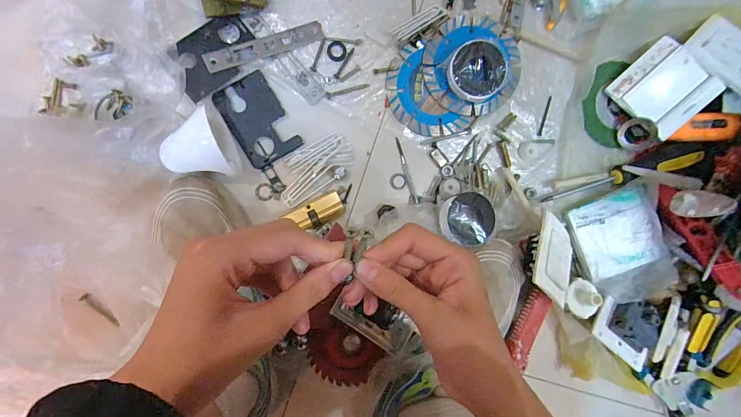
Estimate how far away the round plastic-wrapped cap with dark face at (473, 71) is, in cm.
38.8
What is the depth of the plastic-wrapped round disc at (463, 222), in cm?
38.7
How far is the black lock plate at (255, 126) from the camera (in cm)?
38.2
